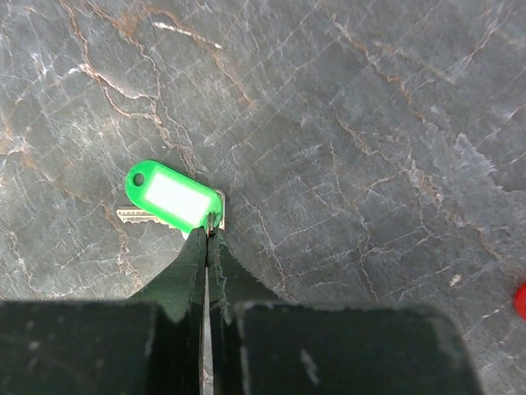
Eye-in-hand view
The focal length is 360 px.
**Question:** Is the green tag more than 36 millimetres wide from edge to edge?
**Answer:** no

**Question:** which way would the green tag have to go, left or right, to be in the middle of the frame horizontally?
**Answer:** right

